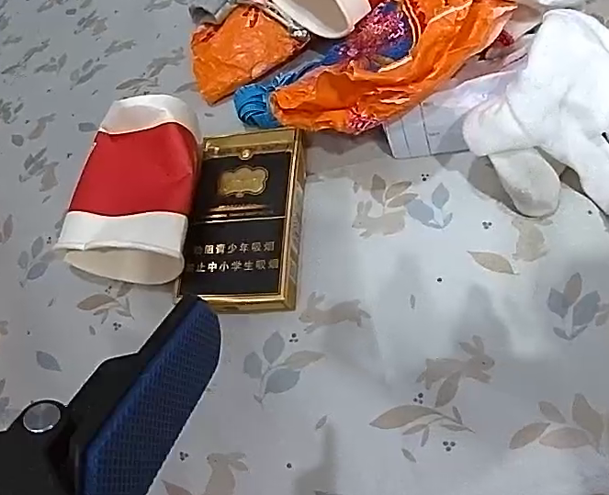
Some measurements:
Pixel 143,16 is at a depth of 15.9 inches.
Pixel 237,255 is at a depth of 10.1 inches.
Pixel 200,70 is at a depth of 12.5 inches.
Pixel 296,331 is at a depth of 9.5 inches.
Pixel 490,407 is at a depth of 7.9 inches.
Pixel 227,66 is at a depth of 12.3 inches.
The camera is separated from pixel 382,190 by 10.4 inches.
